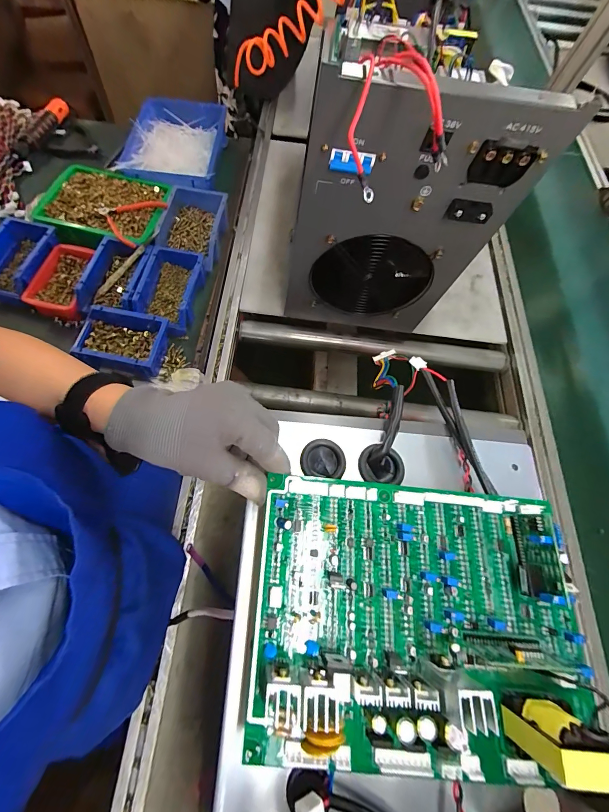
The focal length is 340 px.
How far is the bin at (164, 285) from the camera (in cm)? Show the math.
Opposite edges: (201, 257), (172, 333)
Real span across the line of sight ≈ 15.9 cm
Span in pixels = √((201 - 172)² + (333 - 257)²) = 81 px
Distance = focal length × real span / span in pixels = 340 × 15.9 / 81 = 66.7 cm
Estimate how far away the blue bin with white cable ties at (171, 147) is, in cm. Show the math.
Opposite edges: (124, 144), (225, 144)
Real span across the line of sight ≈ 24.7 cm
Span in pixels = 225 - 124 = 101 px
Distance = focal length × real span / span in pixels = 340 × 24.7 / 101 = 83.1 cm
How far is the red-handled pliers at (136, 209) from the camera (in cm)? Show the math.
Opposite edges: (161, 200), (127, 246)
Real span across the line of sight ≈ 11.8 cm
Span in pixels = √((161 - 127)² + (246 - 200)²) = 57 px
Distance = focal length × real span / span in pixels = 340 × 11.8 / 57 = 70.4 cm
